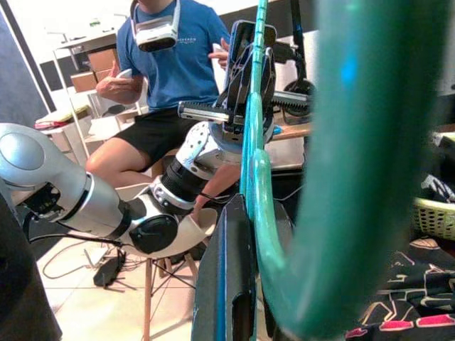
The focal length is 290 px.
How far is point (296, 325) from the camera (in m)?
0.074
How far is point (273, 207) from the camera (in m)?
0.082
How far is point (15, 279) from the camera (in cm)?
22.7
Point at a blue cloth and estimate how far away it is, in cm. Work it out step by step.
Location: (179, 71)
Edges: (120, 63), (212, 48)
Span in the image = sqrt((212 - 120)**2 + (63 - 48)**2) = 93 px
True span ~ 36.6 cm
Depth = focal length * true span / span in the image = 290 * 36.6 / 93 = 114.1 cm
